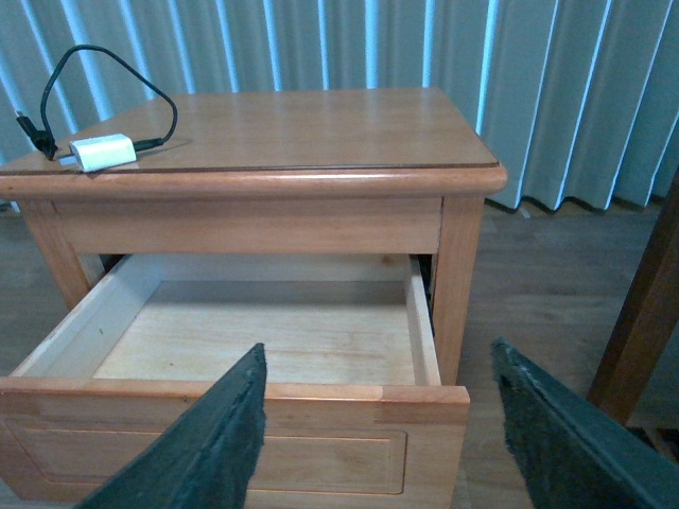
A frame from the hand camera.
Operator: Can you see whether the point at column 198, row 476 or the point at column 442, row 263 is farther from the camera?
Robot: point at column 442, row 263
Operator: Camera distance of the dark wooden post at column 643, row 318? I need it in m. Roughly is fine. Just the number.
Robot: 0.53
Operator: Please tell me the depth of the point at column 566, row 126 as seen from the camera. I need it in m. Roughly is fine. Just the number.
Robot: 1.31
Operator: If I'm looking through this camera, how far away is the point at column 86, row 304? I need it in m. Roughly is fine. Just the number.
Robot: 0.43
